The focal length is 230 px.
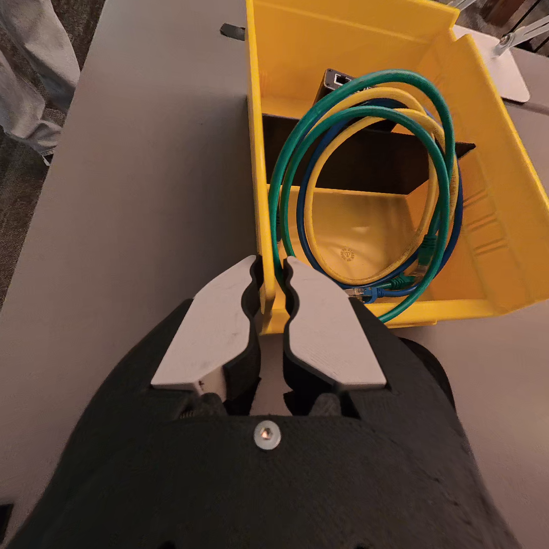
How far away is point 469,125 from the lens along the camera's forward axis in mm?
213

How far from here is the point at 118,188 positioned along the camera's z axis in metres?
0.211

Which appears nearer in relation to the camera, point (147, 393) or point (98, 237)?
point (147, 393)

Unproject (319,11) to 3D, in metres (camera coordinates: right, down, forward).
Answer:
(0.042, -0.246, 0.216)

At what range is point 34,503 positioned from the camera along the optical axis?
14.2 centimetres

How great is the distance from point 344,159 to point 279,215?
93 mm

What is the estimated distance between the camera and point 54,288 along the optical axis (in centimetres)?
17.8

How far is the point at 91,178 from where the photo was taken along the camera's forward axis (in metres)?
0.209

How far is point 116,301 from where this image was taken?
184mm

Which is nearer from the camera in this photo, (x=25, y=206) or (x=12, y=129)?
(x=12, y=129)

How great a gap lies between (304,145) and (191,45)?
273 millimetres

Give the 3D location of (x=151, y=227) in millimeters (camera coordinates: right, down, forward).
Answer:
(-111, -42, 207)

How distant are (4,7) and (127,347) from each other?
95.8 cm

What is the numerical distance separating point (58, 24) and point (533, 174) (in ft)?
3.672

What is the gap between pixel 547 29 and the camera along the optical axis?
1.176 feet

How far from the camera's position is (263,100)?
27.5cm

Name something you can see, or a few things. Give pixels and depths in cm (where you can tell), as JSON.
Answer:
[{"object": "yellow bin", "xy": [341, 38], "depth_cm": 23.6}, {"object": "black divider", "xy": [356, 166], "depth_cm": 22.2}, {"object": "black switch", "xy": [332, 81]}]

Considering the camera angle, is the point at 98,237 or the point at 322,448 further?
the point at 98,237
